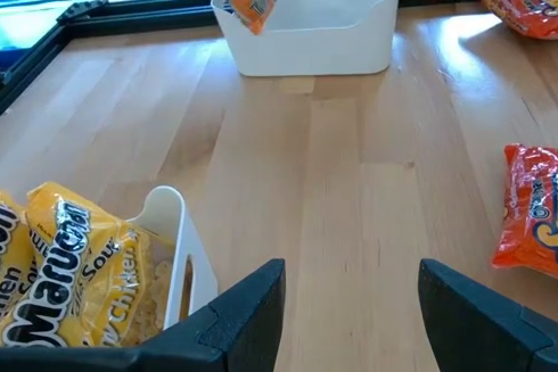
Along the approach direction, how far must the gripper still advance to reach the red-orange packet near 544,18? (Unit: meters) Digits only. 0.330
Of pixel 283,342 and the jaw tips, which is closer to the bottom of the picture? pixel 283,342
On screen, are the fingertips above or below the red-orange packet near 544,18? below
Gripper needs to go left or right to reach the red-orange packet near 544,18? right
